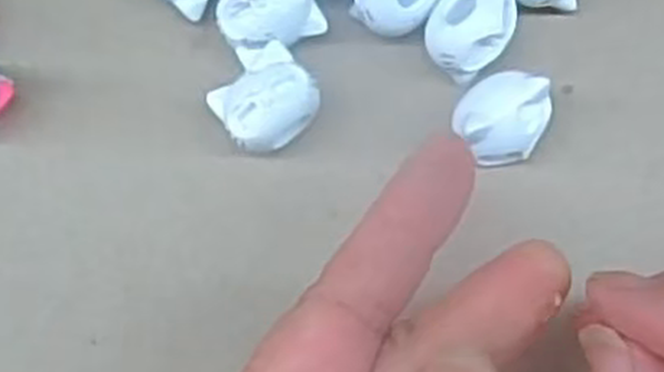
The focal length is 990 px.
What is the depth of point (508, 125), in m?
0.246
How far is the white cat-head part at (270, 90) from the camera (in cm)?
26.2
